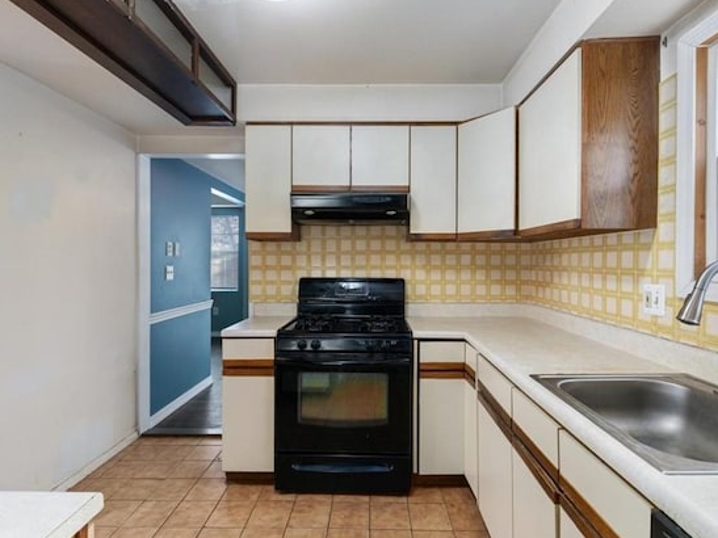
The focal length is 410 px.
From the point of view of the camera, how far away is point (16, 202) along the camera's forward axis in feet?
6.88

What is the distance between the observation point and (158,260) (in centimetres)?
338

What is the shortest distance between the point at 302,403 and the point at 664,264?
182cm

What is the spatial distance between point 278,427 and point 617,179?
6.66 ft

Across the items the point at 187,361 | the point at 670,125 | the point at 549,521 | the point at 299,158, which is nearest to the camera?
the point at 549,521

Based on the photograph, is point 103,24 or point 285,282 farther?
point 285,282

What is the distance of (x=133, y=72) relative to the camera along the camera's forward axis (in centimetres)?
194

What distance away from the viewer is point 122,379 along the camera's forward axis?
295cm

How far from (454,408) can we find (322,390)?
747mm

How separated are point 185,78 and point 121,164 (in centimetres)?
124

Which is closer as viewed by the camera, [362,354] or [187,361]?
[362,354]

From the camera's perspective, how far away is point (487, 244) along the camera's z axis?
2.82m

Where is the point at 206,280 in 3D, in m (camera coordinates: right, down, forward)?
(-1.59, 0.11, 4.35)

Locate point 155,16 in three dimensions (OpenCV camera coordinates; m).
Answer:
(-0.85, -1.06, 1.74)

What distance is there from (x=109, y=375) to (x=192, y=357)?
48.1 inches

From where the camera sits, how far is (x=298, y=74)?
2509 mm

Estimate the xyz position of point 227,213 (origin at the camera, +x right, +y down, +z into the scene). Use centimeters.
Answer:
(-219, -94, 691)

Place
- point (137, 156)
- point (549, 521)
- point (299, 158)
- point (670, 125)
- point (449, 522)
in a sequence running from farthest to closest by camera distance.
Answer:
point (137, 156) → point (299, 158) → point (449, 522) → point (670, 125) → point (549, 521)

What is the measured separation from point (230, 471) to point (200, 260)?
2.37 metres

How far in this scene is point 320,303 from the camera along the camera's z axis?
2.79 meters

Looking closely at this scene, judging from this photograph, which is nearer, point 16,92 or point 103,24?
point 103,24

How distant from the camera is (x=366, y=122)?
253 cm

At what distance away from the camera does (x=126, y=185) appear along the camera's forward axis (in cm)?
297
